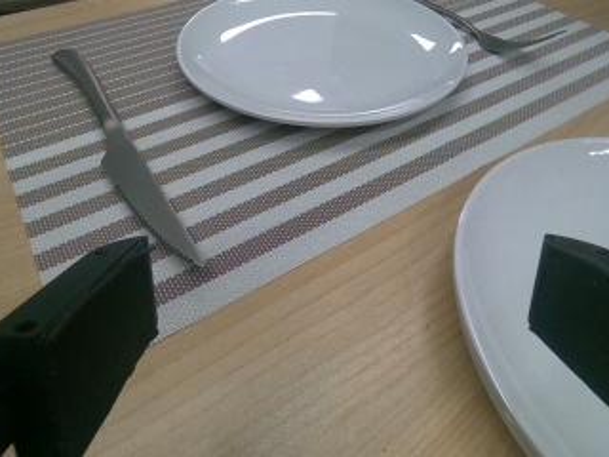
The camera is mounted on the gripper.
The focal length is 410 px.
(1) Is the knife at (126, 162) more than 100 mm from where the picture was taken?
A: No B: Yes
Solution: B
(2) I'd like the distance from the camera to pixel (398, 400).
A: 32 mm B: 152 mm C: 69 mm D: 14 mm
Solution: B
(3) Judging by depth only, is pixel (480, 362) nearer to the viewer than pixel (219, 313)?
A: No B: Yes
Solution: B
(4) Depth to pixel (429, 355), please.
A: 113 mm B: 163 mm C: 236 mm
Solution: B
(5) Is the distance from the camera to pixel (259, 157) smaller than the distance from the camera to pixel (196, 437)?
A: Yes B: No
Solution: B
